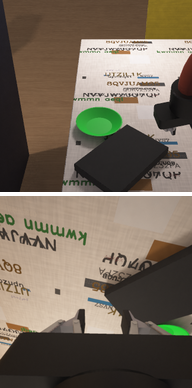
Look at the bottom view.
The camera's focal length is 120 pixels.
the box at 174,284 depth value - 236 millimetres
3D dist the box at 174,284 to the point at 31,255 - 299 millimetres
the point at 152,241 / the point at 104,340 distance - 206 millimetres
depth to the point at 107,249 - 235 millimetres
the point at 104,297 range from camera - 309 millimetres
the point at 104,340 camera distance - 82 millimetres
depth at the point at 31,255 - 262 millimetres
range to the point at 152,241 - 217 millimetres
